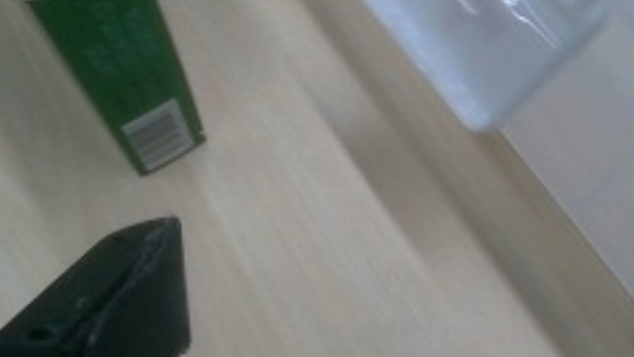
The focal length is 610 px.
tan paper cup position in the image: can't see any tan paper cup
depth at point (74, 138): 22.9 centimetres
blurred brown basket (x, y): can't see any blurred brown basket
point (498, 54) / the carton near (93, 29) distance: 10.6 centimetres
